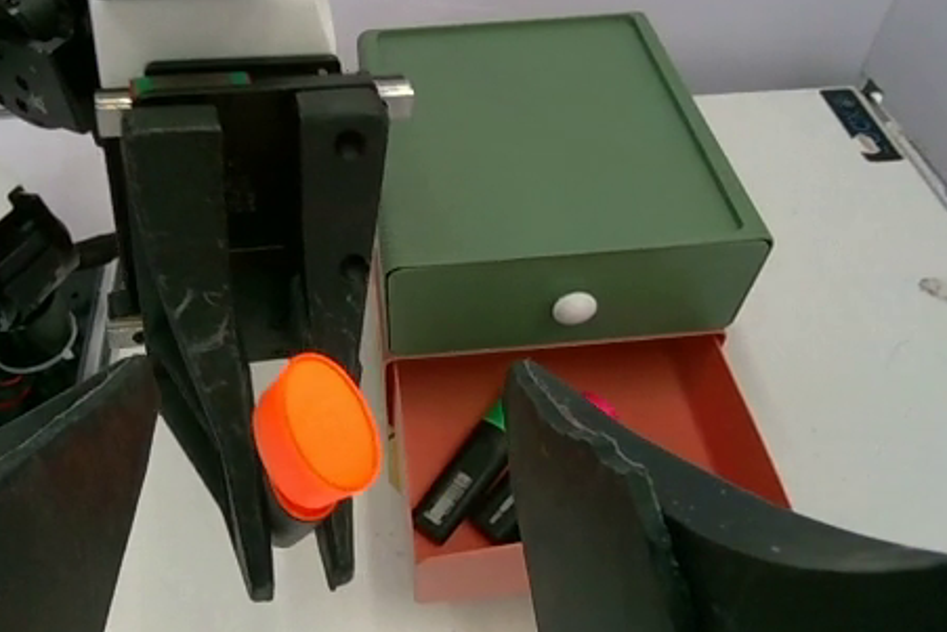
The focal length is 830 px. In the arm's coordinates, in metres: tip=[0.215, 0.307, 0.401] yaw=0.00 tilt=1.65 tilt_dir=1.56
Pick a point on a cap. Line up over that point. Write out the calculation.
Cap: pixel (316, 435)
Where the gripper would land: (329, 376)
Gap right in the picture ≈ -0.002 m
Gap up in the picture ≈ -0.012 m
Picture right, in the arm's axes = (cos(yaw), sin(yaw)) = (cos(0.00), sin(0.00)) = (1.000, 0.000)
Picture up, in the arm's axes = (-sin(yaw), cos(yaw)) = (0.000, 1.000)
Move = gap right * picture right + gap up * picture up = -0.002 * (1.000, 0.000) + (-0.012) * (0.000, 1.000) = (-0.002, -0.012) m
Target = tip + move = (0.215, 0.307) + (-0.002, -0.012) = (0.213, 0.295) m
Distance to move = sqrt((-0.002)^2 + (-0.012)^2) = 0.012 m
Lined up to begin with (within 0.02 m)? 0.012 < 0.02, so yes
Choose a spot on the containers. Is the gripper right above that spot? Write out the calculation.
Containers: pixel (553, 166)
Where the gripper would land: (329, 376)
Gap right in the picture ≈ 0.103 m
Gap up in the picture ≈ 0.248 m
Picture right, in the arm's axes = (cos(yaw), sin(yaw)) = (cos(0.00), sin(0.00)) = (1.000, 0.000)
Picture up, in the arm's axes = (-sin(yaw), cos(yaw)) = (0.000, 1.000)
Move = gap right * picture right + gap up * picture up = 0.103 * (1.000, 0.000) + 0.248 * (0.000, 1.000) = (0.103, 0.248) m
Target = tip + move = (0.215, 0.307) + (0.103, 0.248) = (0.318, 0.555) m
Distance to move = sqrt(0.103^2 + 0.248^2) = 0.269 m
Lined up (within 0.02 m)? 0.269 >= 0.02, so no
